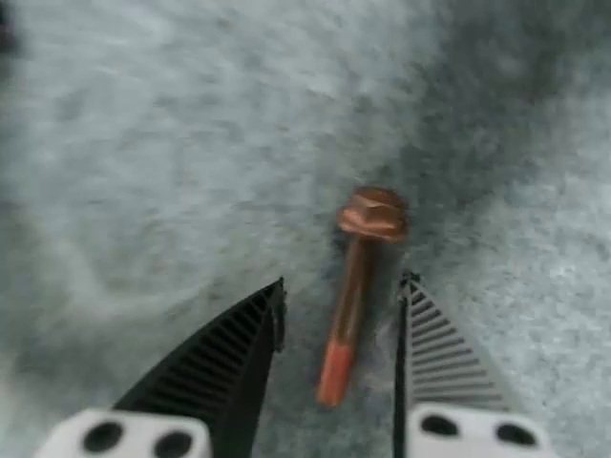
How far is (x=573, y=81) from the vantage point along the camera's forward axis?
11.7 cm

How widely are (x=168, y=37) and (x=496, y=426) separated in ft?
0.481

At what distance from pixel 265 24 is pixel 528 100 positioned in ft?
0.270

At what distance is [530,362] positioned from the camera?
0.457 ft

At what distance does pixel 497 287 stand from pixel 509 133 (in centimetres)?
4.8

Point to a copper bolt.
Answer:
(372,215)

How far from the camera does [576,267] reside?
129 mm

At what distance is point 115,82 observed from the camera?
0.157m

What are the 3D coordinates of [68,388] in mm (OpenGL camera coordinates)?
(-110, -74, -200)

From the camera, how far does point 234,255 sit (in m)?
0.161

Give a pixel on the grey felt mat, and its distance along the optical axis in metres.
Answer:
[173,143], 0.157 metres

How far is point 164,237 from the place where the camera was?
6.63 inches

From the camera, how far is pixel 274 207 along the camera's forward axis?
15.2cm

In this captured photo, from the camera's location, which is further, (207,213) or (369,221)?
(207,213)

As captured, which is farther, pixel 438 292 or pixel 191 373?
pixel 438 292

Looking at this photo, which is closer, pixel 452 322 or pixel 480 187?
pixel 452 322

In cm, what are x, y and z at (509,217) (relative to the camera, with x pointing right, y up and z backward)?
(6.2, 0.4, -13.1)

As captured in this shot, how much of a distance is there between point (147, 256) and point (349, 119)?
97 millimetres

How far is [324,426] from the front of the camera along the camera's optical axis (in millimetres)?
166
